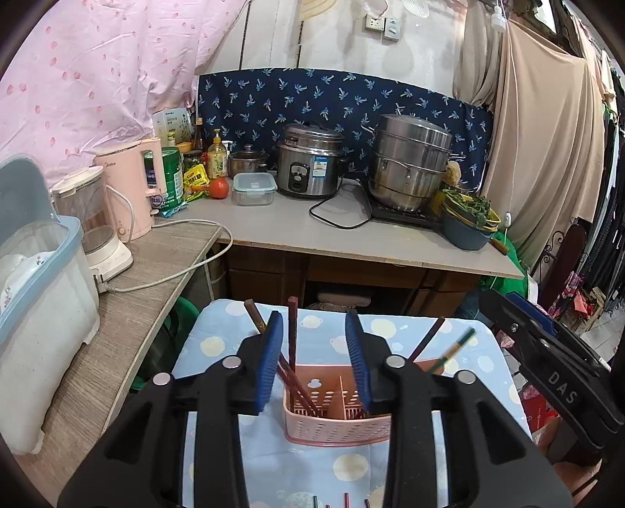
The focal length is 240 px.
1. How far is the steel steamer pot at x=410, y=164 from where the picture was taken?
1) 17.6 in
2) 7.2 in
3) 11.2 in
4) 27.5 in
4
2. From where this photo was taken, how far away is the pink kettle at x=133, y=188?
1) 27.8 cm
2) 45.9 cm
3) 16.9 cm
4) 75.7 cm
2
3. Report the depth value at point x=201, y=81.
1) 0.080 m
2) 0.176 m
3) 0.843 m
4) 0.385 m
3
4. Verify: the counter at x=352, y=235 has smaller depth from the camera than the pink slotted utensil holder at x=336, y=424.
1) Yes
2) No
2
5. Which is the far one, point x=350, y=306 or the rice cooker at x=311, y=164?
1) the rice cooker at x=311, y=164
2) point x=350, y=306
2
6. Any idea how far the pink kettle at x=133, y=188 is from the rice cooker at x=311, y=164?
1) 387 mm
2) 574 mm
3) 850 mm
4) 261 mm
2
